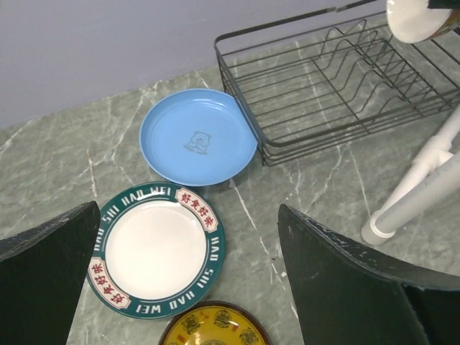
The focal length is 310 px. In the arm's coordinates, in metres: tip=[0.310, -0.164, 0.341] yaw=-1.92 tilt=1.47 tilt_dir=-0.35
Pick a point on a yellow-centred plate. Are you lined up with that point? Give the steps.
Yellow-centred plate: pixel (213, 330)
Where the gripper would land if lowered straight down: (204, 317)
Error right in the picture ~ 0.011 m
Error up in the picture ~ -0.015 m
Picture right, in the arm's axes = (cos(yaw), sin(yaw)) = (cos(-1.92), sin(-1.92)) = (-0.342, -0.940)
Picture up, in the arm's axes = (-sin(yaw), cos(yaw)) = (0.940, -0.342)
Move = error right * picture right + error up * picture up = 0.011 * (-0.342, -0.940) + (-0.015) * (0.940, -0.342) = (-0.018, -0.005) m
Goal = tip + move = (0.310, -0.164) + (-0.018, -0.005) = (0.292, -0.169) m
Length of the move = sqrt((-0.018)**2 + (-0.005)**2) = 0.019 m
Lined up (within 0.02 m)? 0.019 < 0.02, so yes
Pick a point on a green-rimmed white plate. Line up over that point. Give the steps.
Green-rimmed white plate: pixel (155, 248)
Where the gripper would land if lowered straight down: (204, 317)
Error right in the picture ~ -0.072 m
Error up in the picture ~ 0.092 m
Picture right, in the arm's axes = (cos(yaw), sin(yaw)) = (cos(-1.92), sin(-1.92)) = (-0.342, -0.940)
Picture up, in the arm's axes = (-sin(yaw), cos(yaw)) = (0.940, -0.342)
Move = error right * picture right + error up * picture up = -0.072 * (-0.342, -0.940) + 0.092 * (0.940, -0.342) = (0.111, 0.036) m
Goal = tip + move = (0.310, -0.164) + (0.111, 0.036) = (0.421, -0.128) m
Length of the move = sqrt(0.111**2 + 0.036**2) = 0.117 m
Lined up before the move (within 0.02 m)? 0.117 >= 0.02, so no
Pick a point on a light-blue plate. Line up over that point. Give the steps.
Light-blue plate: pixel (198, 137)
Where the gripper would land if lowered straight down: (204, 317)
Error right in the picture ~ -0.009 m
Error up in the picture ~ 0.286 m
Picture right, in the arm's axes = (cos(yaw), sin(yaw)) = (cos(-1.92), sin(-1.92)) = (-0.342, -0.940)
Picture up, in the arm's axes = (-sin(yaw), cos(yaw)) = (0.940, -0.342)
Move = error right * picture right + error up * picture up = -0.009 * (-0.342, -0.940) + 0.286 * (0.940, -0.342) = (0.272, -0.089) m
Goal = tip + move = (0.310, -0.164) + (0.272, -0.089) = (0.582, -0.253) m
Length of the move = sqrt(0.272**2 + (-0.089)**2) = 0.286 m
Lined up before the move (within 0.02 m)? 0.286 >= 0.02, so no
